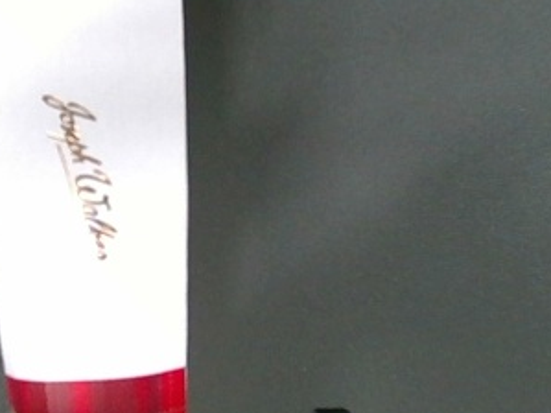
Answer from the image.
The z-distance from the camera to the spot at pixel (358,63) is 21.4 cm.
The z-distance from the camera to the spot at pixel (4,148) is 12.0 cm.
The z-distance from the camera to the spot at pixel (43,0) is 11.8 cm.
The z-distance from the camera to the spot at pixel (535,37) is 22.2 cm.
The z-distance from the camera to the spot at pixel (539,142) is 22.5 cm.
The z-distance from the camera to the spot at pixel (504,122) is 22.3 cm.
